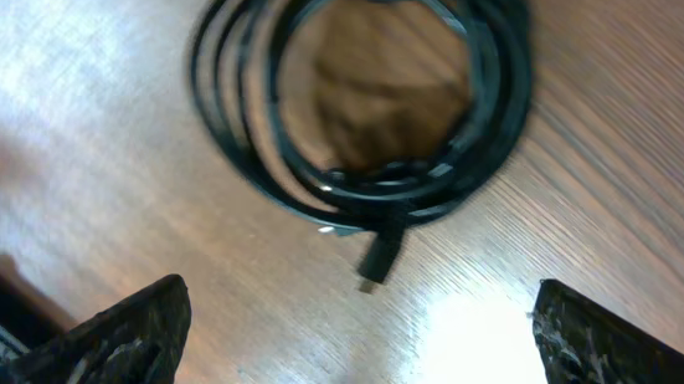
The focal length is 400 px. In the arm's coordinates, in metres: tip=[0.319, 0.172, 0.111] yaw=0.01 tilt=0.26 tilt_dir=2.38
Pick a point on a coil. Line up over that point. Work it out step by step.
Coil: at (380, 185)
Going straight down, the gripper lands at: (402, 190)
Gap right in the picture ≈ -0.010 m
Gap up in the picture ≈ 0.001 m
Picture right, in the arm's axes = (cos(yaw), sin(yaw)) = (cos(0.01), sin(0.01)) = (1.000, 0.010)
Picture up, in the arm's axes = (-sin(yaw), cos(yaw)) = (-0.010, 1.000)
Move = gap right × picture right + gap up × picture up = -0.010 × (1.000, 0.010) + 0.001 × (-0.010, 1.000) = (-0.010, 0.001) m
Target = tip + move = (0.319, 0.172) + (-0.010, 0.001) = (0.309, 0.173) m
Distance to move = √((-0.010)² + 0.001²) = 0.010 m
Lined up before the move (within 0.02 m)? 0.010 < 0.02, so yes
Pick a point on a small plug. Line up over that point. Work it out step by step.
Small plug: at (378, 262)
Going straight down, the gripper lands at: (402, 190)
Gap right in the picture ≈ -0.008 m
Gap up in the picture ≈ -0.029 m
Picture right, in the arm's axes = (cos(yaw), sin(yaw)) = (cos(0.01), sin(0.01)) = (1.000, 0.010)
Picture up, in the arm's axes = (-sin(yaw), cos(yaw)) = (-0.010, 1.000)
Move = gap right × picture right + gap up × picture up = -0.008 × (1.000, 0.010) + (-0.029) × (-0.010, 1.000) = (-0.008, -0.029) m
Target = tip + move = (0.319, 0.172) + (-0.008, -0.029) = (0.311, 0.143) m
Distance to move = √((-0.008)² + (-0.029)²) = 0.030 m
Lined up before the move (within 0.02 m)? 0.030 ≥ 0.02, so no
